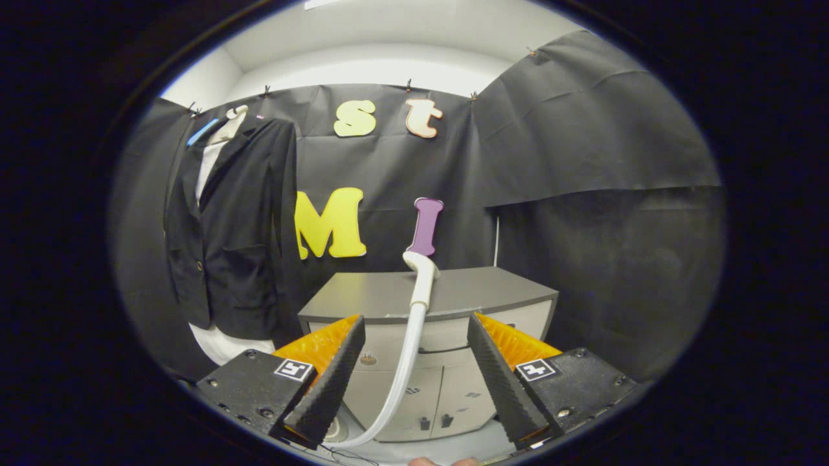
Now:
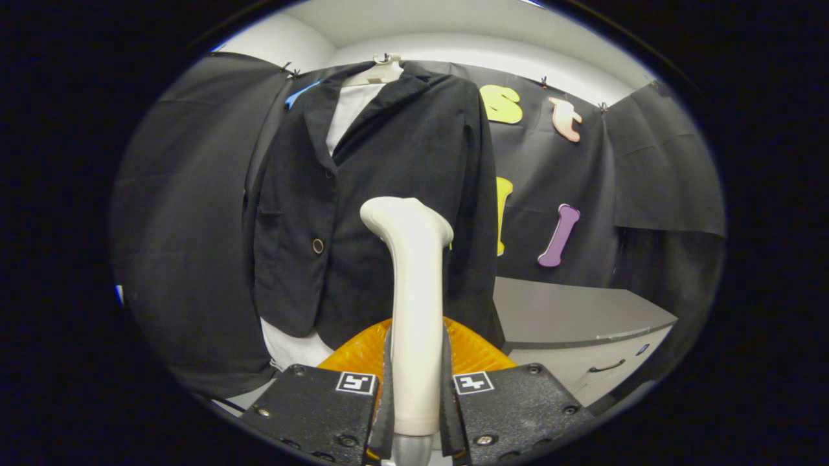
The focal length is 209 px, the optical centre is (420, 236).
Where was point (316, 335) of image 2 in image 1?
[216, 327]
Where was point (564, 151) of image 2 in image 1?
[419, 149]
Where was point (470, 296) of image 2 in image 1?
[287, 290]
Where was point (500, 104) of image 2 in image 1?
[355, 118]
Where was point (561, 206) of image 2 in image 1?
[416, 200]
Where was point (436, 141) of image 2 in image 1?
[247, 184]
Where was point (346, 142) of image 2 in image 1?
[205, 194]
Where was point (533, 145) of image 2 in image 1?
[385, 150]
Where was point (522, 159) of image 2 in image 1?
[373, 165]
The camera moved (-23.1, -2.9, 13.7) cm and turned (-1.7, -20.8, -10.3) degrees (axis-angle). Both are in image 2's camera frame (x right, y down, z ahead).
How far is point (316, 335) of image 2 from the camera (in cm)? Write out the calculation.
Same point in image 1: (216, 327)
Lens distortion: too large to triangulate
Depth ≈ 27.1 cm
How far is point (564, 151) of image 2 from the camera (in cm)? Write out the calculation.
Same point in image 1: (419, 149)
Lens distortion: too large to triangulate
Depth ≈ 64.9 cm
